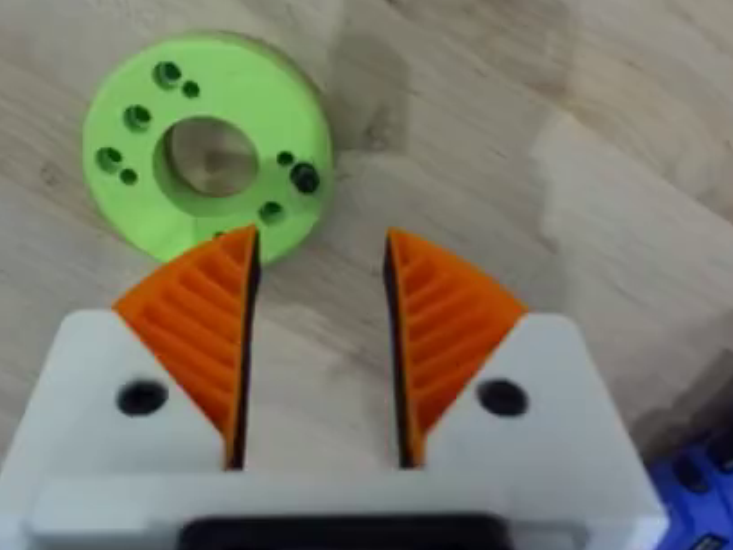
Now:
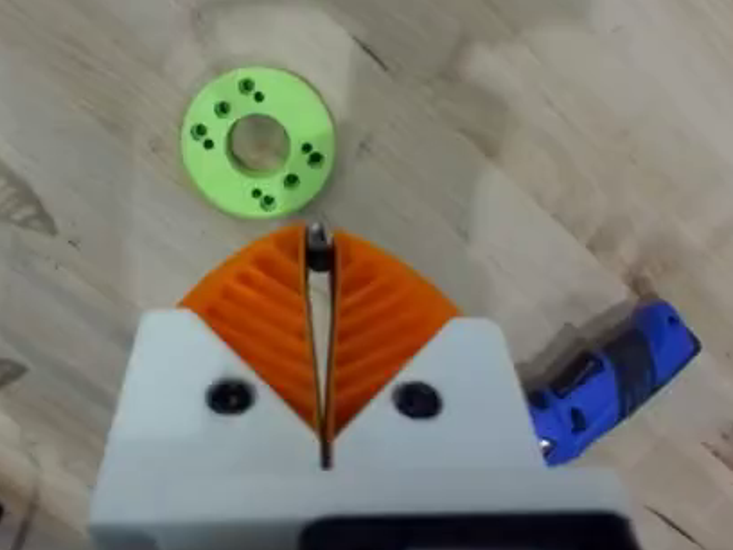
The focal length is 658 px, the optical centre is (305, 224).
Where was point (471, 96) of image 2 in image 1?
[545, 23]
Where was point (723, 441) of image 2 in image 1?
out of view
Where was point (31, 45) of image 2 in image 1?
out of view
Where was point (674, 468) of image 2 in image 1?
out of view
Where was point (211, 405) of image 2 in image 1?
on the gripper
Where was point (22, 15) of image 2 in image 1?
out of view
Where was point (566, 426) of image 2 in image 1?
out of view
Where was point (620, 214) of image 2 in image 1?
out of view
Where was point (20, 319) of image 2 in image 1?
out of view
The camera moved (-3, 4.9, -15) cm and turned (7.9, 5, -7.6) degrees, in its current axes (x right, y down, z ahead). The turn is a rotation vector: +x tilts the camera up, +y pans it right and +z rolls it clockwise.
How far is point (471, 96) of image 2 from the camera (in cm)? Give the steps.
Same point in image 1: (545, 23)
Lens distortion: small
Corrected for the turn = (545, 23) rotated by (-7.9, -5, 7.6) degrees = (493, 150)
Shift in y = 150 - 96 = 54 px
Pixels from centre = 150 - 224 = -74 px
Depth = (focal length * move down - pixels from centre * move ahead) / shift = (658 * 4.9 - (-74) * (-15)) / 54 = (3224.2 - 1110) / 54 = 2114.2 / 54 = 39.2 cm
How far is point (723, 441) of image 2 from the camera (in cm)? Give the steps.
Same point in image 1: out of view, so can't triangulate
Depth by eye: about 46.0 cm
